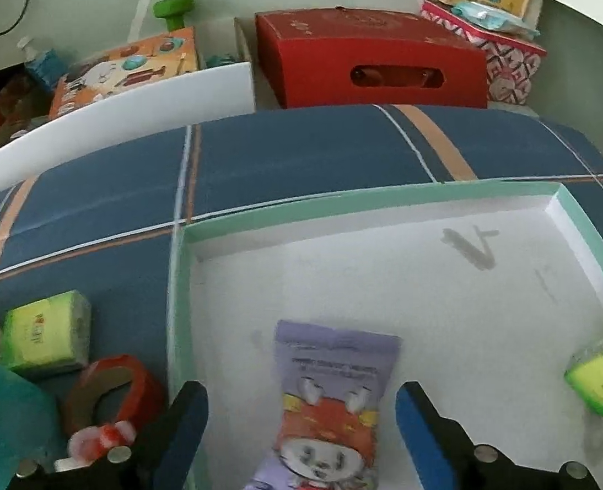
the spot at (440, 51) or the spot at (286, 455) nearer to camera
the spot at (286, 455)
I need to know which is nearer the camera, the spot at (96, 108) or the spot at (274, 321).
the spot at (274, 321)
Guess how far the spot at (509, 355) is from the lens. Report lengths in m.
0.166 meters
Depth to the spot at (527, 56), please. Report lengths in m.
0.483 meters
how far away is the spot at (427, 469) from the camera in this shot
Report lengths in m.
0.074 meters
Based on this photo, what's the distance between the spot at (440, 51) and the spot at (427, 469) in m?
0.533 meters
